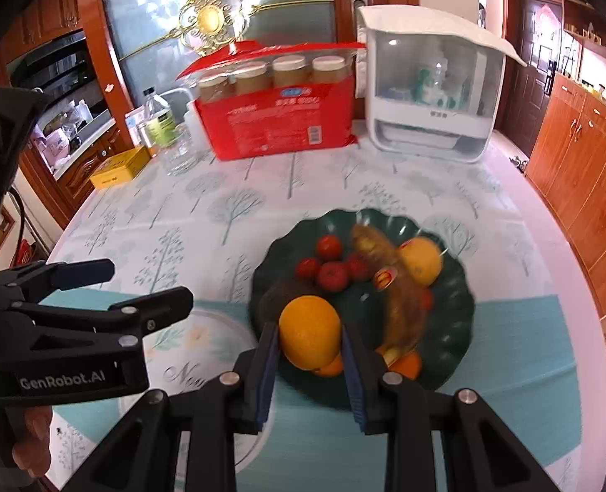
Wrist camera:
Input: How far is the dark green plate at pixel [455, 344] from me, looking through this camera, in cm?
Output: 20.1cm
Input: Is the red package at pixel [275, 123] set back farther from the camera than the orange at pixel [310, 332]? Write 1 for yes and 0 for no.
Output: 1
Input: Does the white cabinet-like appliance at pixel [430, 90] appear deeper in the image than the bottle at pixel [157, 119]? Write 1 for yes and 0 for no.
Output: 0
Input: Estimate the distance that separates the long brownish banana at pixel [400, 302] and the red package at pixel [275, 123]. Answer in cm.
Output: 38.3cm
